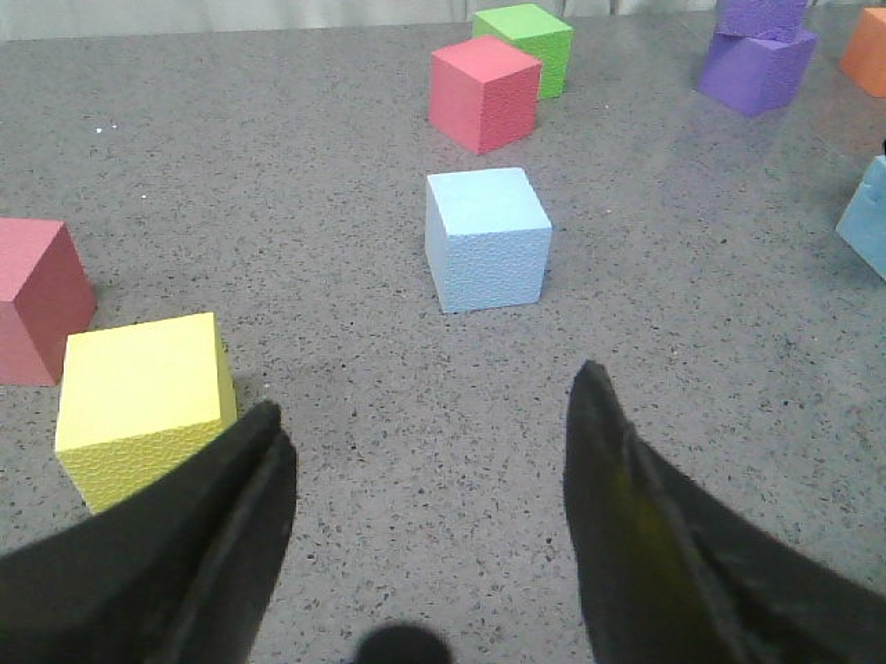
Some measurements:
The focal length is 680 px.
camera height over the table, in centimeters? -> 28.1 cm
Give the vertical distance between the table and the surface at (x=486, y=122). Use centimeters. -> 2.7 cm
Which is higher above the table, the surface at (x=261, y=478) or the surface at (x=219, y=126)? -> the surface at (x=261, y=478)
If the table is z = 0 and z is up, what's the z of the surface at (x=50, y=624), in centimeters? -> 21.9 cm
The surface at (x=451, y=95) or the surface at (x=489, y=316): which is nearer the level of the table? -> the surface at (x=489, y=316)
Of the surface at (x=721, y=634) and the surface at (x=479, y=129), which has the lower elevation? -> the surface at (x=479, y=129)
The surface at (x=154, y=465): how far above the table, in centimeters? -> 3.9 cm
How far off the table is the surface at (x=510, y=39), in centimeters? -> 5.8 cm
